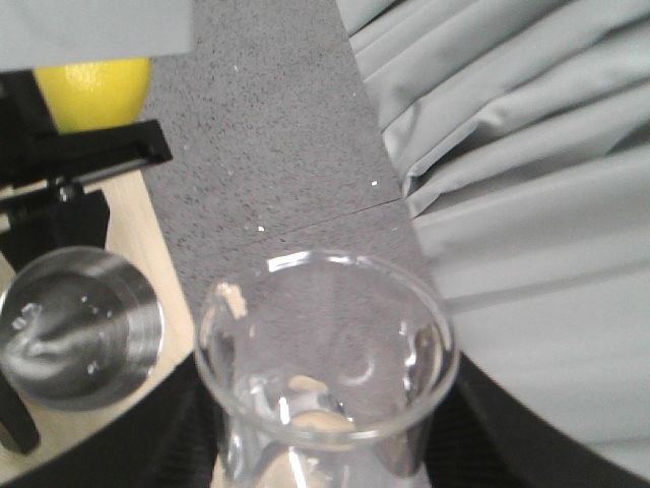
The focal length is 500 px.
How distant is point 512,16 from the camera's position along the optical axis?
1.551 ft

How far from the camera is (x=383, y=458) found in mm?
100

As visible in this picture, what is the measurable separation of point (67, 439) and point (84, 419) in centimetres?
1.2

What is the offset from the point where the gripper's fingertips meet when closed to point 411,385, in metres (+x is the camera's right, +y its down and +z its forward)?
(0.020, 0.006, 0.008)

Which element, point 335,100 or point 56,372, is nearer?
point 56,372

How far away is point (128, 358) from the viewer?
14.4 centimetres

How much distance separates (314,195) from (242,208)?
91 mm

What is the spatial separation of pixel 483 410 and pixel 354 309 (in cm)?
6.3

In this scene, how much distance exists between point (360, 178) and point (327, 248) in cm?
11.6

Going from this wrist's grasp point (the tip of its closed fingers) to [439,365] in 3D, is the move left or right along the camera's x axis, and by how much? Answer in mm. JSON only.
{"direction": "right", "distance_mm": 21}

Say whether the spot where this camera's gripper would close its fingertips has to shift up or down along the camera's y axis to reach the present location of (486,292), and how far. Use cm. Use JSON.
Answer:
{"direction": "down", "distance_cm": 3.6}

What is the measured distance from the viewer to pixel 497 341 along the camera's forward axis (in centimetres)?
58.1

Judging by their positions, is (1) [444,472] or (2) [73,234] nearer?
(1) [444,472]

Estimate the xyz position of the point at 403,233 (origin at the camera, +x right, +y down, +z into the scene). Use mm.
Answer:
(86, 0, 570)

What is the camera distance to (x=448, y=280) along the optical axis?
0.592 m

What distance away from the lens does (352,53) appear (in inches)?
23.24

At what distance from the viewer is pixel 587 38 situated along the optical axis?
422 millimetres

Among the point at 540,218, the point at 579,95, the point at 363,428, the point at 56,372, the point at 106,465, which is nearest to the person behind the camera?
the point at 106,465

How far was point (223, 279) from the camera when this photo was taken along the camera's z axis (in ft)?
1.227

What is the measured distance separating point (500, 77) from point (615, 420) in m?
0.357

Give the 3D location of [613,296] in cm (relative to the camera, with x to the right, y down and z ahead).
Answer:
(28.9, 6.4, 50.9)

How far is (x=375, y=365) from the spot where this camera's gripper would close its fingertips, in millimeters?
28

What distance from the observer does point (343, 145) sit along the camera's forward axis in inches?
20.86

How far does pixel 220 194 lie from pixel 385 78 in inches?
10.66

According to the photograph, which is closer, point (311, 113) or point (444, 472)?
point (444, 472)

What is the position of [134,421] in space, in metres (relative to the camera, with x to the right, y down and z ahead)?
(-0.030, 0.029, 0.078)

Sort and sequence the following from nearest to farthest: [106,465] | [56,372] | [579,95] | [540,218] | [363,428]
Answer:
1. [106,465]
2. [363,428]
3. [56,372]
4. [579,95]
5. [540,218]
